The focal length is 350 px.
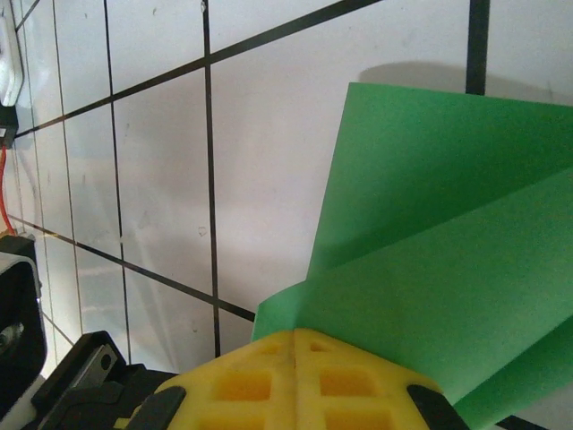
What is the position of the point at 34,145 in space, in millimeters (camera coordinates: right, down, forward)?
(-255, -74, 355)

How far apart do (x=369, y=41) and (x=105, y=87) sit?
0.18 meters

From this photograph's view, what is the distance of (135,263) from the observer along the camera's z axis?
0.686 feet

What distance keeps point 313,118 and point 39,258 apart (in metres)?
0.40

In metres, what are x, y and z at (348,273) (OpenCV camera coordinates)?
(0.014, 0.012, 0.080)

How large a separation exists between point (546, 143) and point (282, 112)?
7.4 centimetres

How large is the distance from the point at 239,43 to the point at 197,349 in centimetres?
13.5

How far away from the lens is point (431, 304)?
0.229ft

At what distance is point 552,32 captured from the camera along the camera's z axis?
6.6cm

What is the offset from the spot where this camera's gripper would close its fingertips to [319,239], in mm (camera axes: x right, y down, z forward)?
(8, -28, 15)

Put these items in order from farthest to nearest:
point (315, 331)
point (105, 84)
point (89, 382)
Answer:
point (105, 84) → point (89, 382) → point (315, 331)

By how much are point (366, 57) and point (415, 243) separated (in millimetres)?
53

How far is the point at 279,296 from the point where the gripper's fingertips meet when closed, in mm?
14

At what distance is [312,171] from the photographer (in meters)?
0.11

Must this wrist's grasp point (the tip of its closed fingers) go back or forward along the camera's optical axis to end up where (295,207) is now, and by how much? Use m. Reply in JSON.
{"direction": "forward", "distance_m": 0.023}

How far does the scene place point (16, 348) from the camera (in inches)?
3.77

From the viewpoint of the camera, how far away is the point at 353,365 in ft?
0.23

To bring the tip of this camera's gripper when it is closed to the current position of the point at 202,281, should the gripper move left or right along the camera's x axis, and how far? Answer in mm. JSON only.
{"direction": "left", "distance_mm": 40}

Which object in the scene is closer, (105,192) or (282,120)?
(282,120)

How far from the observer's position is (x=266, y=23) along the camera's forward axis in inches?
4.60

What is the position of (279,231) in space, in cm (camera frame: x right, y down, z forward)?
(-0.2, 0.4, 12.2)

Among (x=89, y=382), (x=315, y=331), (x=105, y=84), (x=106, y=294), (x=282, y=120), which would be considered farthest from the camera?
(x=106, y=294)

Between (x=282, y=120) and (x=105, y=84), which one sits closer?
(x=282, y=120)

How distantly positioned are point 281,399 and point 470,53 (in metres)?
0.08

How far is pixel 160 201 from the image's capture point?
17.9 cm

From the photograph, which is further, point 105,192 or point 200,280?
point 105,192

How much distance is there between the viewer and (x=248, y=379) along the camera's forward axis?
7.1 cm
